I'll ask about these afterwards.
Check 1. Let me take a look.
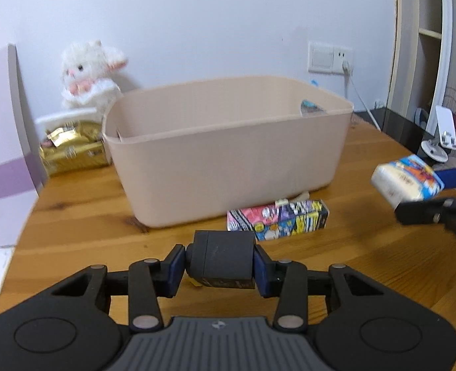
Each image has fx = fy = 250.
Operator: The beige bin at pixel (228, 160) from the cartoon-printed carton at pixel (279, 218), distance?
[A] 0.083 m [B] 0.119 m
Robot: A
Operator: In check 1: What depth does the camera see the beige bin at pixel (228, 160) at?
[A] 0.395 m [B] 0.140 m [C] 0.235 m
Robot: C
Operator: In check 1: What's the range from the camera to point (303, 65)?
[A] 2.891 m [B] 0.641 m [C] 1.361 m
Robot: B
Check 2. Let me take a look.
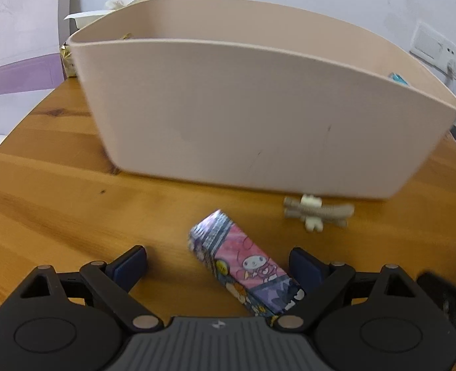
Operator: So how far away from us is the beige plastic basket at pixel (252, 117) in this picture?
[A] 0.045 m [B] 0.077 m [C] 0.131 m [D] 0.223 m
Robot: C
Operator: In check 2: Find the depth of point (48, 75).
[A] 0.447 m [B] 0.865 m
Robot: A
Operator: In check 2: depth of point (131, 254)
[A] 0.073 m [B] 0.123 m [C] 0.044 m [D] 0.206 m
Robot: B
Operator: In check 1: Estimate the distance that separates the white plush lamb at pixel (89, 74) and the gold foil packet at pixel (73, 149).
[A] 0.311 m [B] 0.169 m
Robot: B
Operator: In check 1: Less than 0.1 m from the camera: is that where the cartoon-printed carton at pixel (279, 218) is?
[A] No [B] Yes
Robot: A
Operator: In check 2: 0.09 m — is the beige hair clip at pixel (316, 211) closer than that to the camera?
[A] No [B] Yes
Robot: A
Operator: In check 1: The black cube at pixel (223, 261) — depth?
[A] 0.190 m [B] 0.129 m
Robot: B
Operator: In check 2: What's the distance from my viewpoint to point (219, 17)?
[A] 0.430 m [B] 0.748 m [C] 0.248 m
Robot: C
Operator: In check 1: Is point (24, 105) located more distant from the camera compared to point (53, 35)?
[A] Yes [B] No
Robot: A
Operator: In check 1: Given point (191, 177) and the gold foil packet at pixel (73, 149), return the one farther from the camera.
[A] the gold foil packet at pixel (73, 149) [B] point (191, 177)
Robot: A
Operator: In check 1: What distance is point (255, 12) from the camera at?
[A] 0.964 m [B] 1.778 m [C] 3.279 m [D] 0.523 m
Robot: D
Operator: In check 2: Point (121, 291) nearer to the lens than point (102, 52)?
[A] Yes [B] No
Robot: A
